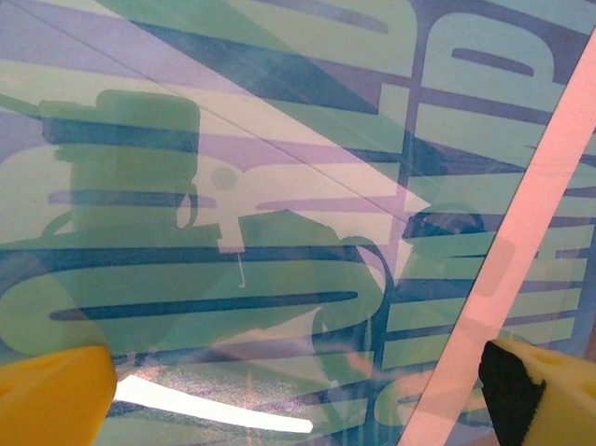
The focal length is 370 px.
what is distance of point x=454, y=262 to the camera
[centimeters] About 13.4 cm.
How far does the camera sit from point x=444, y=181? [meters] Somewhere near 0.124 m.
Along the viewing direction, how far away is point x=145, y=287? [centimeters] About 9.3 cm.
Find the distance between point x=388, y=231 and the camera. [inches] The depth is 4.7 in.
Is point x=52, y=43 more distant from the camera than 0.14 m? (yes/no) no
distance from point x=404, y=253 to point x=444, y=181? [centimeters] About 2.8 cm, straight-line.
